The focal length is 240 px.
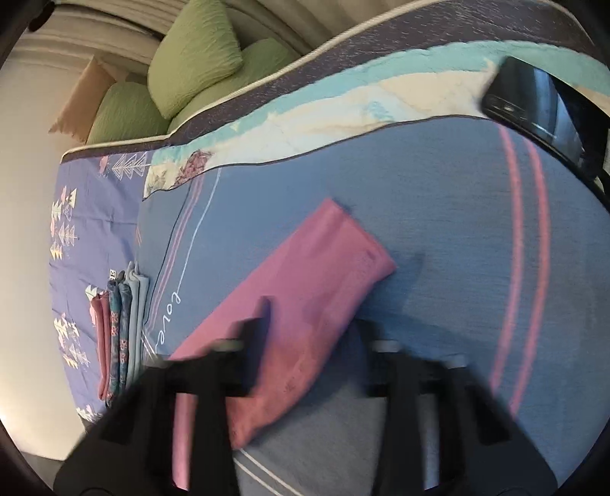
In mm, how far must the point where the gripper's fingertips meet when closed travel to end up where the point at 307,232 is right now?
43

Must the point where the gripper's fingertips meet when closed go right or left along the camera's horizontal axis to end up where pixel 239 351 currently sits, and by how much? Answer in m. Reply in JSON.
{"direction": "left", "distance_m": 0.027}

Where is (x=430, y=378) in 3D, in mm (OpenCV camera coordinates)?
(44, 48, 64)

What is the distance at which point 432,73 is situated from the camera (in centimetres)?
12.1

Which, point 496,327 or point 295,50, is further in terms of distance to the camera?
point 295,50

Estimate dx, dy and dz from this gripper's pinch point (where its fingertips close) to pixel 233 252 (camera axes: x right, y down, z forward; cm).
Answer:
(-6.0, -2.8, 5.7)

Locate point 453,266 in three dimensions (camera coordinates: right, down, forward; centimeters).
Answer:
(6.4, 1.1, 8.8)

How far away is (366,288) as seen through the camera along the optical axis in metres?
0.107

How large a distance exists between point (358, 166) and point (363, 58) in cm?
14.2

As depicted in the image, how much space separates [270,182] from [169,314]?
18.2 centimetres

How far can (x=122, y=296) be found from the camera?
26.6 cm

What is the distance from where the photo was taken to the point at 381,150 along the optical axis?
0.433 ft

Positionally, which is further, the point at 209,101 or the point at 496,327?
the point at 209,101

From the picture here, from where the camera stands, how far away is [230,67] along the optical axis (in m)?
0.455

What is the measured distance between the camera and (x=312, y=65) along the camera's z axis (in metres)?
0.247

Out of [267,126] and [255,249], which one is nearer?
[255,249]

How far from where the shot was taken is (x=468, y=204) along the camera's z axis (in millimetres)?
90

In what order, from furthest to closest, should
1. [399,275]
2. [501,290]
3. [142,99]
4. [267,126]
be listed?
[142,99]
[267,126]
[399,275]
[501,290]

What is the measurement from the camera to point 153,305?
0.256 metres

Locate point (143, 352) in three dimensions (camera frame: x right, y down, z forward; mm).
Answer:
(-232, 157, 249)

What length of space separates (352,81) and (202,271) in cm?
22.6

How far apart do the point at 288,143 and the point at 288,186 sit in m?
0.052

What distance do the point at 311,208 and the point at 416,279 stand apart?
0.265 feet

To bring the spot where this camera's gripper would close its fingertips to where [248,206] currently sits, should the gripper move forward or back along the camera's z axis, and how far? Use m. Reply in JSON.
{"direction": "forward", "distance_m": 0.067}

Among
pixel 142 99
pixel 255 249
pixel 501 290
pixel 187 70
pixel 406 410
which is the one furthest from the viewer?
pixel 142 99

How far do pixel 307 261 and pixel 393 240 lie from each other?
48mm

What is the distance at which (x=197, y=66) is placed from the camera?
0.462 m
